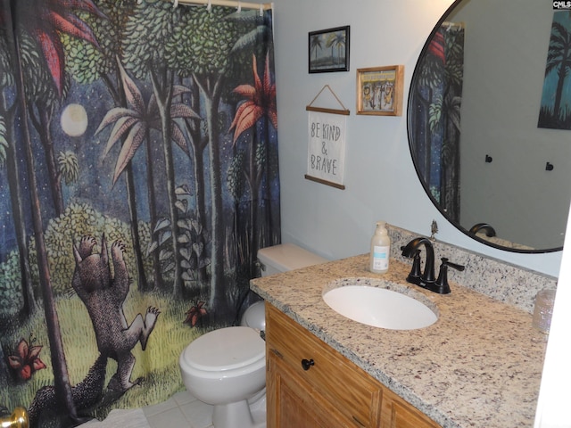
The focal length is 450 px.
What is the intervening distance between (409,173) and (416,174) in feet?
0.11

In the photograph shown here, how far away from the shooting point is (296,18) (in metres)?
2.08

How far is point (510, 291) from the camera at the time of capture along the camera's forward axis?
4.33ft

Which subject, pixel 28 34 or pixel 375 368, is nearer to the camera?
pixel 375 368

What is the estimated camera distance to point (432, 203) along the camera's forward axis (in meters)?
1.57

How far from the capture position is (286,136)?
232cm

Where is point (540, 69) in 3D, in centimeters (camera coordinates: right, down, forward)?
(68, -38, 120)

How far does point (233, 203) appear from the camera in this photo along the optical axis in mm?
2324

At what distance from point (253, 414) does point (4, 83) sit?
1810 millimetres

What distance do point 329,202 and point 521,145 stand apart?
0.94 meters

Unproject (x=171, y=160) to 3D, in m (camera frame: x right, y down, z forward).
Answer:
(-0.54, -0.25, 2.12)

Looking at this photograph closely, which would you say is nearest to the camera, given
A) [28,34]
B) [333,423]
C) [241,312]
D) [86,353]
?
[333,423]

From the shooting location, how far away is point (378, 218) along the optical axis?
1810 mm

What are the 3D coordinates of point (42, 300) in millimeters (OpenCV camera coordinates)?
(-1060, 375, 1960)

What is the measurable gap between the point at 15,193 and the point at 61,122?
343 millimetres

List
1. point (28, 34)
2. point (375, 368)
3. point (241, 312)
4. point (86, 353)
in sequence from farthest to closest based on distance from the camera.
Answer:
point (241, 312) → point (86, 353) → point (28, 34) → point (375, 368)

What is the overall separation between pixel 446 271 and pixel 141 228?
1.39 m

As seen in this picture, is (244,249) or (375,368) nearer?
(375,368)

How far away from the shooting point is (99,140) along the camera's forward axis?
1957 millimetres

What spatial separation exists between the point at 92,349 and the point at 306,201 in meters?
1.25

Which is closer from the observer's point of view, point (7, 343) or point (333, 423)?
point (333, 423)

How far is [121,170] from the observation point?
6.63 ft

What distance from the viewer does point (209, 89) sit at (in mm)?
2152
